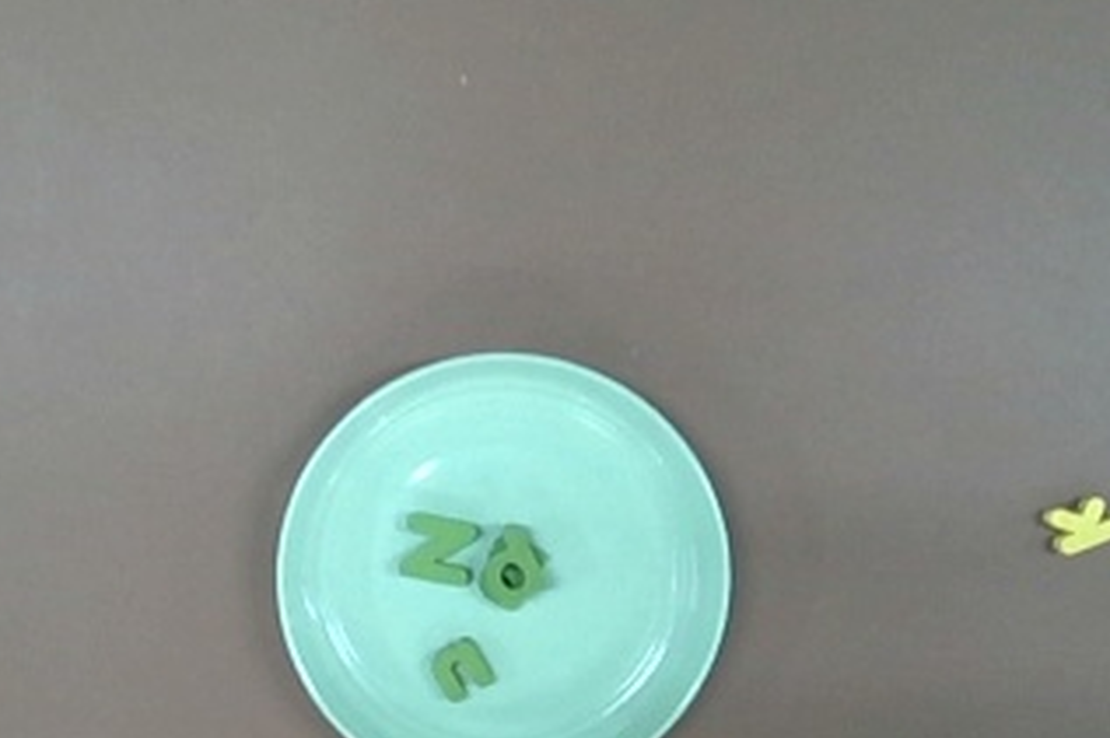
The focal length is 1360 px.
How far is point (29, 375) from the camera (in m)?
0.623
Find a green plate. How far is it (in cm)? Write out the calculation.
Location: (537, 445)
Edge pixels: (278, 577), (730, 577)
Size in the image = 730 - 278 = 452 px
True size ≈ 20.0 cm
Distance from the camera = focal length * true size / size in the image = 1360 * 20.0 / 452 = 60.2 cm
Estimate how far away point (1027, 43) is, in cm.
58.7
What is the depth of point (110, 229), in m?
0.613
